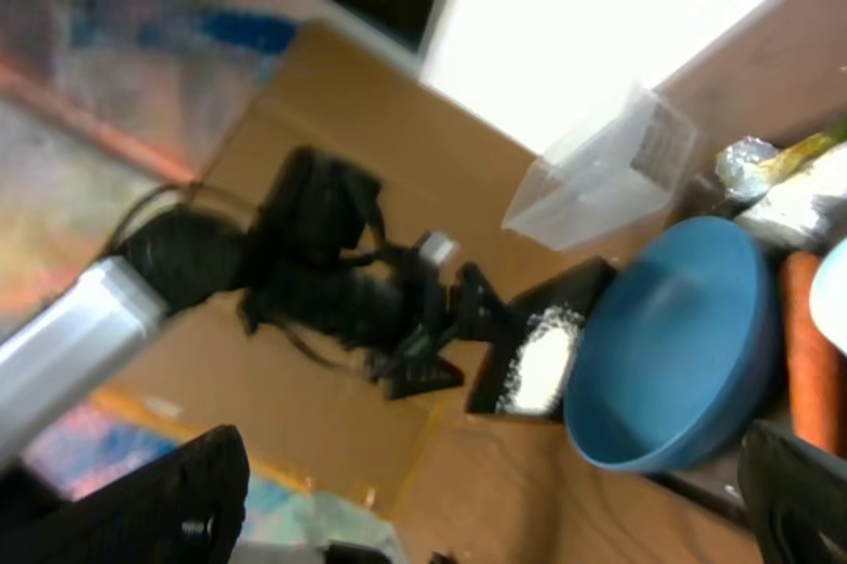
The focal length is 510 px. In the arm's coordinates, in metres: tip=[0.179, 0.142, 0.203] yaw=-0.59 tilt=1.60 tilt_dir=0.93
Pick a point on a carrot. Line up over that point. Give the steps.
Carrot: at (819, 378)
Going straight down, the gripper lands: below the image
Error right in the image ≈ 0.022 m
Error up in the image ≈ 0.154 m
Image right, in the arm's axes = (cos(yaw), sin(yaw)) = (cos(-0.59), sin(-0.59)) = (0.831, -0.556)
Image up, in the arm's axes = (-sin(yaw), cos(yaw)) = (0.556, 0.831)
Move = error right * image right + error up * image up = 0.022 * (0.831, -0.556) + 0.154 * (0.556, 0.831) = (0.104, 0.116) m
New position = tip + move = (0.179, 0.142) + (0.104, 0.116) = (0.283, 0.258) m
Length of the move = sqrt(0.104^2 + 0.116^2) = 0.156 m
Lined up before the move (within 0.02 m)? 0.156 >= 0.02, so no
